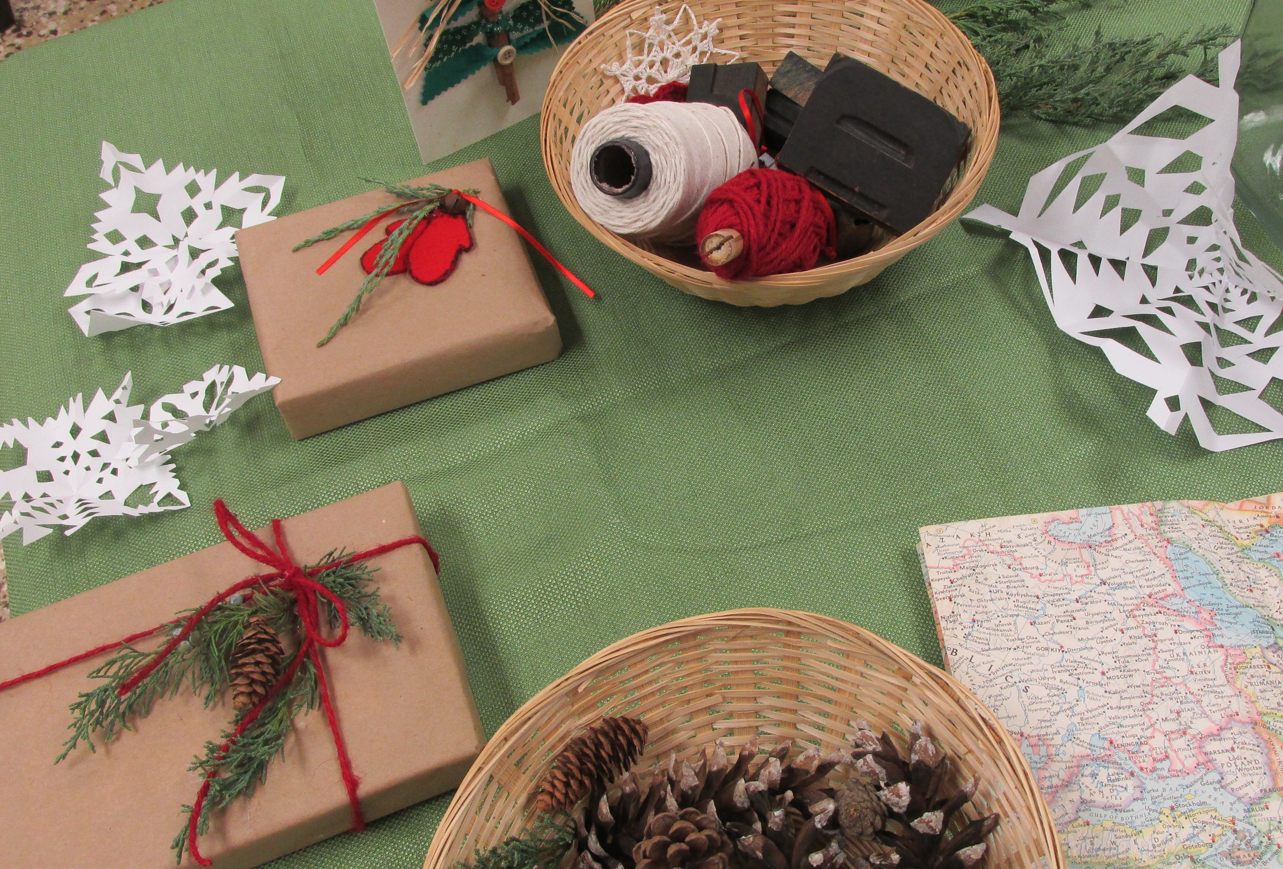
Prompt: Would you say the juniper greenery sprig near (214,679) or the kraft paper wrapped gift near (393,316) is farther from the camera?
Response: The kraft paper wrapped gift, I'd say.

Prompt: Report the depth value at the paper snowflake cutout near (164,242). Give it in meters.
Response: About 0.815 meters.

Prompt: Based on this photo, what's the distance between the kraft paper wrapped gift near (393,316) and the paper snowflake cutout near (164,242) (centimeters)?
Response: Just about 19.3 centimeters.

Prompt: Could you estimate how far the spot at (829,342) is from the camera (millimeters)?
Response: Close to 770 millimeters.

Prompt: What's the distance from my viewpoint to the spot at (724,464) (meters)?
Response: It's about 0.737 meters away.

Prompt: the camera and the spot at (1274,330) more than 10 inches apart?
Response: Yes.

